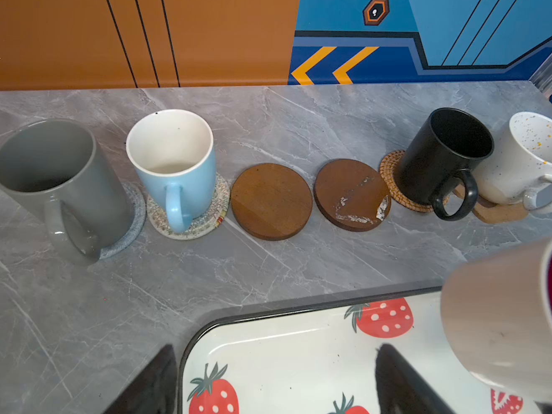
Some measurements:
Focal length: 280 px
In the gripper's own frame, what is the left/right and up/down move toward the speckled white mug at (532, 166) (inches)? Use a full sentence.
Aligning the claw with the speckled white mug at (532, 166) in the gripper frame takes 12.4 inches right and 1.3 inches down.
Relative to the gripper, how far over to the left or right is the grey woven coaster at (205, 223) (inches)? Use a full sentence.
Laterally, the grey woven coaster at (205, 223) lies away from the gripper tips by 3.4 inches left.
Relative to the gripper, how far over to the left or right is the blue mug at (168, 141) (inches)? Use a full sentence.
Laterally, the blue mug at (168, 141) lies away from the gripper tips by 4.7 inches left.
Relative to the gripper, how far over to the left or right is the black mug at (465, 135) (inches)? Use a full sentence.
Laterally, the black mug at (465, 135) lies away from the gripper tips by 10.0 inches right.
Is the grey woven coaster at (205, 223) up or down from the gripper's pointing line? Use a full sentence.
In the gripper's frame, pointing straight at the grey woven coaster at (205, 223) requires the gripper to move down.
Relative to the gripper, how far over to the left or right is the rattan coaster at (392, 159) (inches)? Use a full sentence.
Laterally, the rattan coaster at (392, 159) lies away from the gripper tips by 7.3 inches right.
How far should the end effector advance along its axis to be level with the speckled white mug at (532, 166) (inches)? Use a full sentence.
Along where the gripper points, the separation between its tips and the speckled white mug at (532, 166) is 10.3 inches.
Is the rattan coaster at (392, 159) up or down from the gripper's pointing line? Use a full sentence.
In the gripper frame, pointing straight at the rattan coaster at (392, 159) requires the gripper to move down.
